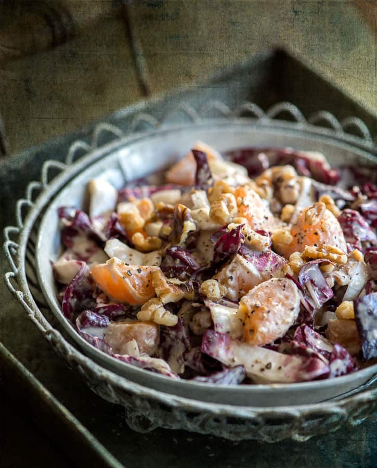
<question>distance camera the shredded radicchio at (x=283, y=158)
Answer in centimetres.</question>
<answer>57.8 cm</answer>
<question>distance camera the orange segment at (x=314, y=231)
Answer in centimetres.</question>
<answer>45.5 cm</answer>
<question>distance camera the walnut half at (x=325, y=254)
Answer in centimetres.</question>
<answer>43.9 cm</answer>
